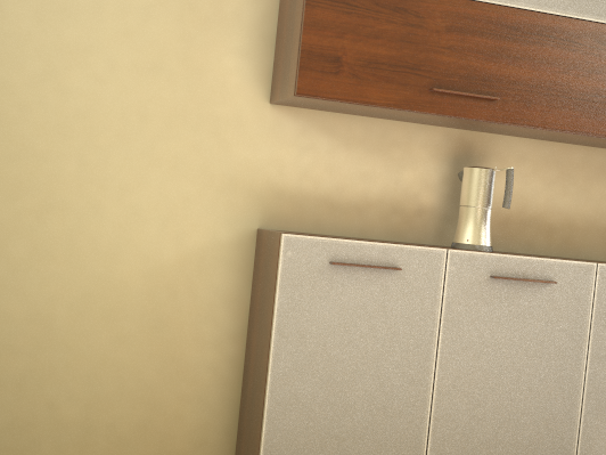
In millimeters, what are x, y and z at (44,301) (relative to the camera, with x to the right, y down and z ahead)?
(-856, 246, 3370)

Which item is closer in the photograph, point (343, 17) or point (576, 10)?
point (343, 17)

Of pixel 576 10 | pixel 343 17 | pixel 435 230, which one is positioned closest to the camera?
pixel 343 17

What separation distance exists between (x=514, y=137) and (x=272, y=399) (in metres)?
1.39

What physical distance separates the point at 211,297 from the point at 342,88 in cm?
86

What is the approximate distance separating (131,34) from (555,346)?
1806 mm

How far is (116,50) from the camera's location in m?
3.40

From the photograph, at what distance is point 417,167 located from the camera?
3.71 meters

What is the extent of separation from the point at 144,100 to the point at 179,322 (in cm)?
76

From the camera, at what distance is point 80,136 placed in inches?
133

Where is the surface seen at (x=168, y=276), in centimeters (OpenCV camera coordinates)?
(-46, 17, 348)

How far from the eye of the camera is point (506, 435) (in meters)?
3.48

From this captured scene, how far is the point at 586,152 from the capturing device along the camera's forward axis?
3.90m

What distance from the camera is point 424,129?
12.2 feet

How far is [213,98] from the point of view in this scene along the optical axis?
350 cm

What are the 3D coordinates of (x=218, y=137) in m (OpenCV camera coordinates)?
(-0.29, -0.31, 3.51)

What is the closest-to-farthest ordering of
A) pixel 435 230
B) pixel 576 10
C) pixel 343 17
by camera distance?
pixel 343 17
pixel 576 10
pixel 435 230

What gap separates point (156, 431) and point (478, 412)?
3.65 ft

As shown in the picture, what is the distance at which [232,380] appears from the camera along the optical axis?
3.56 meters

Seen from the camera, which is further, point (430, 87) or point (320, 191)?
point (320, 191)

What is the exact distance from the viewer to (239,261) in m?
3.55

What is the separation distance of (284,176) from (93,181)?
658 millimetres
